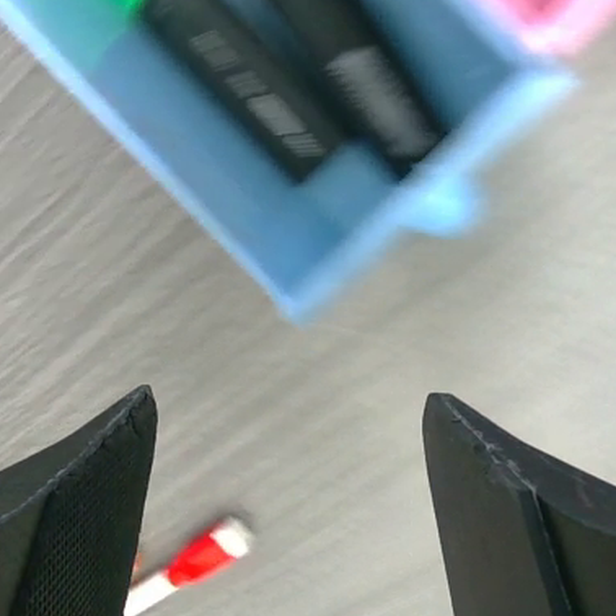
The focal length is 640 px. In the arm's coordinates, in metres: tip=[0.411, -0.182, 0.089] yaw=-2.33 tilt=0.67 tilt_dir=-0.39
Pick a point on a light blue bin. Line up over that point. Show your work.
Light blue bin: pixel (129, 85)
Spot straight below the gripper: (357, 320)
Gap right in the image ≈ -0.054 m
Gap up in the image ≈ 0.073 m
Image right, in the arm's axes = (cos(yaw), sin(yaw)) = (cos(-2.33), sin(-2.33)) = (-0.688, -0.725)
Image up, in the arm's axes = (-sin(yaw), cos(yaw)) = (0.725, -0.688)
Move = gap right * image right + gap up * image up = -0.054 * (-0.688, -0.725) + 0.073 * (0.725, -0.688) = (0.090, -0.011) m
New position = tip + move = (0.411, -0.182) + (0.090, -0.011) = (0.501, -0.193) m
Length of the move = sqrt(0.090^2 + (-0.011)^2) = 0.091 m
Lined up before moving (within 0.02 m)? 0.091 >= 0.02, so no
